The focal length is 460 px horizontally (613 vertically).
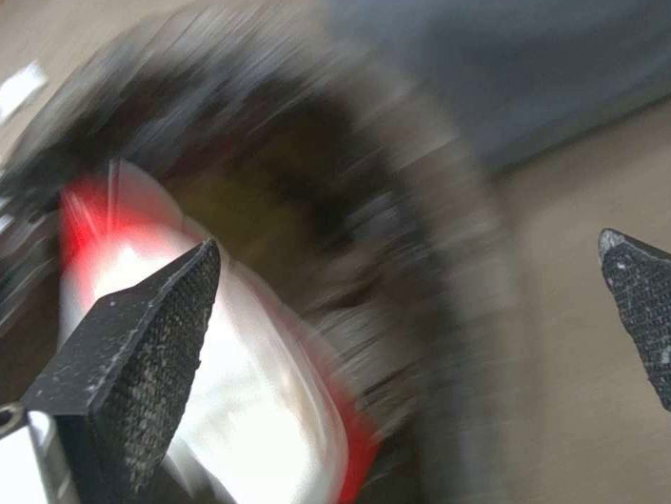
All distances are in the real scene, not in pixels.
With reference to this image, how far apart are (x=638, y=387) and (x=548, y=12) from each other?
0.332 m

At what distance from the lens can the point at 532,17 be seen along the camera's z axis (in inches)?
17.32

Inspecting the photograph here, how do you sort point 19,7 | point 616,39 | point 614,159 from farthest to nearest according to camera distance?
point 19,7
point 614,159
point 616,39

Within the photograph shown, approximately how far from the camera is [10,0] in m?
1.476

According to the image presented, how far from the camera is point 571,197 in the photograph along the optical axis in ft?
2.083

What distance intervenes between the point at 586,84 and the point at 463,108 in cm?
14.6

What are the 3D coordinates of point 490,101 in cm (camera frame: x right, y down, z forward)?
(16.8, -12.2, 48.4)

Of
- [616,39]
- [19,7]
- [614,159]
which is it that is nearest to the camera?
[616,39]

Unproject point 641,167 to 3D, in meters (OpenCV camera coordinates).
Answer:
(0.438, -0.091, 0.622)

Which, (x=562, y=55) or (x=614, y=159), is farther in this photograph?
(x=614, y=159)

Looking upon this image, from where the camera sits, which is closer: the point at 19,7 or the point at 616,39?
the point at 616,39

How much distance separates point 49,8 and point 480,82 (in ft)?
4.618

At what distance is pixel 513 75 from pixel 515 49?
0.024m

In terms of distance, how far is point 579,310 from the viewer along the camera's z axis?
56.2 cm

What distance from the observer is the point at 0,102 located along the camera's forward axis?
47.89 inches

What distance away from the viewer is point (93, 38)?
4.052 feet

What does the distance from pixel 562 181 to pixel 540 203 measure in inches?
1.75

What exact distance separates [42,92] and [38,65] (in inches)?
4.77

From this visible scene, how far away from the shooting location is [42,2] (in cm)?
142.3

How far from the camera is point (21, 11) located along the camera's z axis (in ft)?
4.675

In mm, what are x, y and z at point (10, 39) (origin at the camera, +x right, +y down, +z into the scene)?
(-916, -453, 1364)

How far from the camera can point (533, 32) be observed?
44.5 cm

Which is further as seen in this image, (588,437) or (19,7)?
(19,7)
